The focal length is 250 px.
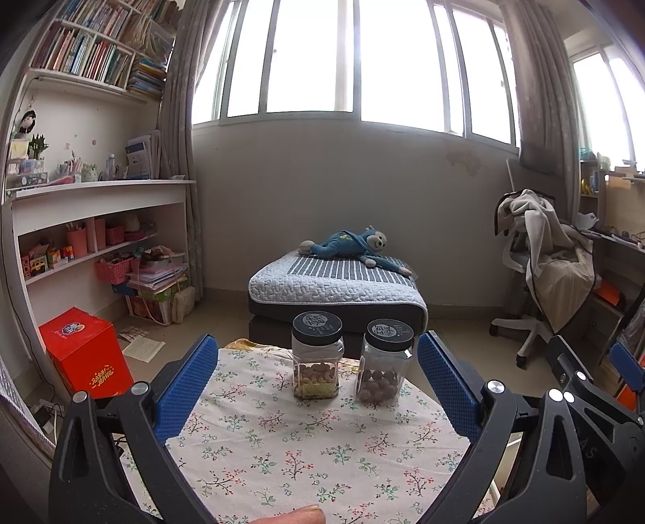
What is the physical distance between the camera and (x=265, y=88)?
1.097 meters

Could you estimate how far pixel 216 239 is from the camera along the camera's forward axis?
1341 mm

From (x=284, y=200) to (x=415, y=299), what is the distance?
33.29 inches

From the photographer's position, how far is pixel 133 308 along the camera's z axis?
1126mm

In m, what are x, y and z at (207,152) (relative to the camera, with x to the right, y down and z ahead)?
(-0.620, -0.644, 1.205)

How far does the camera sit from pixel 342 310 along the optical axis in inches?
27.99

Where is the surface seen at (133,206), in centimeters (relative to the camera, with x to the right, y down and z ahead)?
(-74.9, -24.6, 79.0)

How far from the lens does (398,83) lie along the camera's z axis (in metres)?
1.050

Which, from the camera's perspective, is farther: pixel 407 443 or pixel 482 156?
pixel 482 156

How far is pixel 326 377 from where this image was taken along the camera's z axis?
443 mm

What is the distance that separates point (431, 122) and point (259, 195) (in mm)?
1031

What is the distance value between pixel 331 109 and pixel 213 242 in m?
0.992

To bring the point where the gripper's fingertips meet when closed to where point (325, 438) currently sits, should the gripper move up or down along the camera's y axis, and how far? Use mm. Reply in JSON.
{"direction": "down", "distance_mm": 263}

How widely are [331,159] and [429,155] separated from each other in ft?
1.686

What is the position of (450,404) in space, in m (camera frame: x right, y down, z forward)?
(0.051, 0.053, 0.076)

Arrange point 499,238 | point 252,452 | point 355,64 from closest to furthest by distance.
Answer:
point 252,452 → point 355,64 → point 499,238

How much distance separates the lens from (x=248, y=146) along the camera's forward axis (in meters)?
1.182

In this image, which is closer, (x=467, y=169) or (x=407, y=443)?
(x=407, y=443)

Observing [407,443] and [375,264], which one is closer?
[407,443]

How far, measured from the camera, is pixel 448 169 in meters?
1.111

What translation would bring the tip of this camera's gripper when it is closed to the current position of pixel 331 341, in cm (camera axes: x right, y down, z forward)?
(2.4, 9.3, 28.6)

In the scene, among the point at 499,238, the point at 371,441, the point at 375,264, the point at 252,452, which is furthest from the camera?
the point at 499,238

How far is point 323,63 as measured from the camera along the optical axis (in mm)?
1056

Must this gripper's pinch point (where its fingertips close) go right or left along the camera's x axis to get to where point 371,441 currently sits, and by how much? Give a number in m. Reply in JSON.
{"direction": "right", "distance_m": 0.094}

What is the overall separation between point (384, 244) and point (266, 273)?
504 mm

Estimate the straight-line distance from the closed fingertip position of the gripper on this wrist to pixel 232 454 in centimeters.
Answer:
35.3

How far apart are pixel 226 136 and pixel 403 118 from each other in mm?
967
